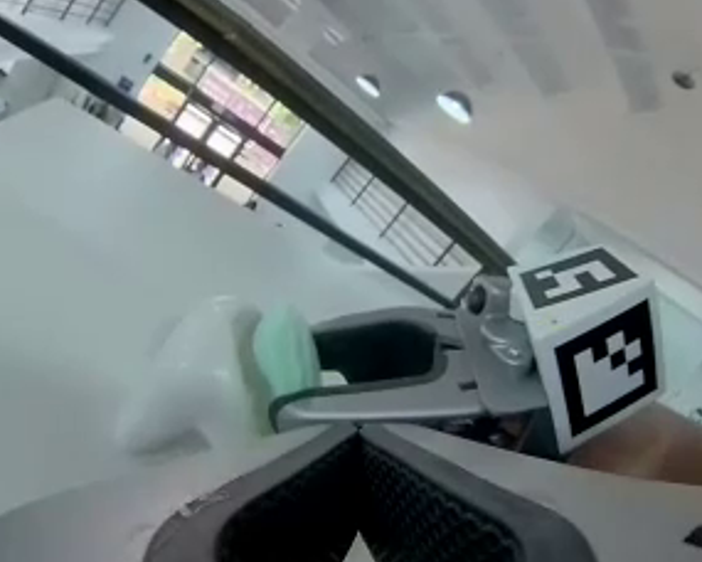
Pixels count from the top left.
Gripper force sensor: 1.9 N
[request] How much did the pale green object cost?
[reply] The photo can't tell me what the pale green object cost.
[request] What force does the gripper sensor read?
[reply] The gripper force sensor reads 1.9 N.
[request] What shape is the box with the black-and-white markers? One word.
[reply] Cube
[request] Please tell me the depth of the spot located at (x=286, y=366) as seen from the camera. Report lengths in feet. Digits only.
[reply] 0.6
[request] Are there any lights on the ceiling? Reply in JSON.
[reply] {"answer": "yes"}
